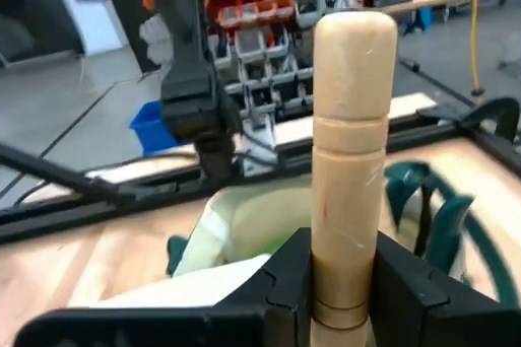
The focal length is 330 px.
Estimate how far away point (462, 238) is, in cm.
15.9
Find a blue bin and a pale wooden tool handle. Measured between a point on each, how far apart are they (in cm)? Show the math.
Blue bin: pixel (152, 133), depth ≈ 204.1 cm
Pale wooden tool handle: pixel (355, 36), depth ≈ 6.3 cm
Difference across the image ≈ 98.8 cm
Depth difference = 204.1 - 6.3 = 197.8 cm
Total distance = √(difference across the image² + depth difference²) = √(98.8² + 197.8²) = 221.1 cm
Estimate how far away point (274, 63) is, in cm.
196.9
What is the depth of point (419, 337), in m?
0.060
